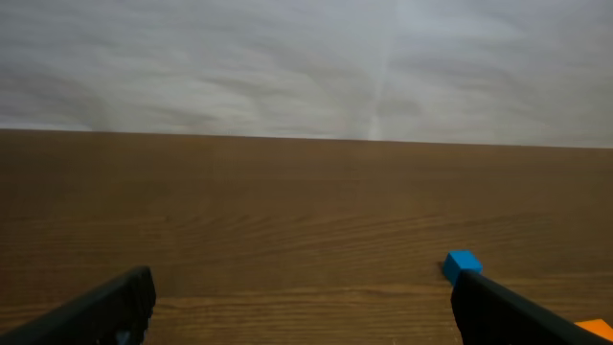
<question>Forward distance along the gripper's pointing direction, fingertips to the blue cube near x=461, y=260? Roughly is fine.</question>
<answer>roughly 20 cm</answer>
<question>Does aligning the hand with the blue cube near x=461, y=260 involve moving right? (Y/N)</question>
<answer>Y</answer>
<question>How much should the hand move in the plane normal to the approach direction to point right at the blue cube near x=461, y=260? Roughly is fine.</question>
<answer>right 16 cm / down 16 cm</answer>
